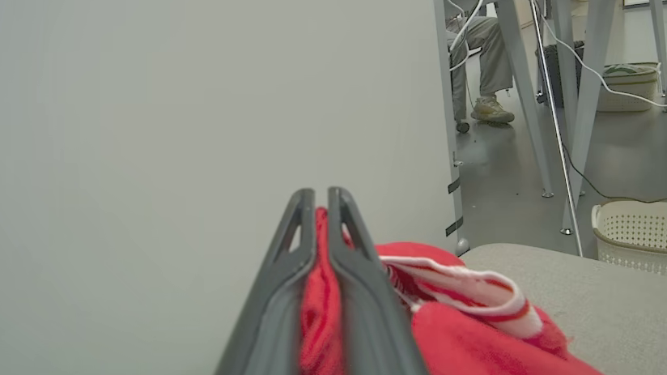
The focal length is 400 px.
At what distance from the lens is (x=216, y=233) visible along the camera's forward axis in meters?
0.510

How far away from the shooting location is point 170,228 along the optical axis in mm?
471

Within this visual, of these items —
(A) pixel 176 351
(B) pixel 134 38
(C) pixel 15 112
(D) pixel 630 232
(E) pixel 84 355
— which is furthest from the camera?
(D) pixel 630 232

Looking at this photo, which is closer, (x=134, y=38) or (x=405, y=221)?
(x=134, y=38)

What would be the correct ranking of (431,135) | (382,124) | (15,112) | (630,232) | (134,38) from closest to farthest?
(15,112) < (134,38) < (382,124) < (431,135) < (630,232)

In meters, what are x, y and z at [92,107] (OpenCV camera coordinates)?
(-0.252, -0.084, 0.390)

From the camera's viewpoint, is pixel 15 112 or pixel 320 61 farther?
pixel 320 61

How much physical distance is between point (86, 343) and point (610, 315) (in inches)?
25.02

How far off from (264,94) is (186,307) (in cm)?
29.8

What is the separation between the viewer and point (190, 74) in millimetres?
447

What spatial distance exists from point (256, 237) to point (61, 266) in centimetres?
23.6

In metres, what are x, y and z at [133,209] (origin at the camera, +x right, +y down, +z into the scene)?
(-0.230, 0.025, 0.438)

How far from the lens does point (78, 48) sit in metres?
0.370

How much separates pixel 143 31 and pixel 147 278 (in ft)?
0.942

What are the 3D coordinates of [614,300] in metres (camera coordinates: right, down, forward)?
(0.365, 0.146, 0.533)

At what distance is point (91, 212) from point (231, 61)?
238mm

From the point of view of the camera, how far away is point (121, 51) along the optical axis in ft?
1.298

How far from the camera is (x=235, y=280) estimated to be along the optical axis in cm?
54.6

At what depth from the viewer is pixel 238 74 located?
48.2 centimetres

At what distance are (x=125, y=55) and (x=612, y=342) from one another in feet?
2.062

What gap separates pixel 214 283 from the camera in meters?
0.525

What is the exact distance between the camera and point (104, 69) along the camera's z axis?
15.30 inches

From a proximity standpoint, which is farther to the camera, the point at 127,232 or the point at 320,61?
the point at 320,61
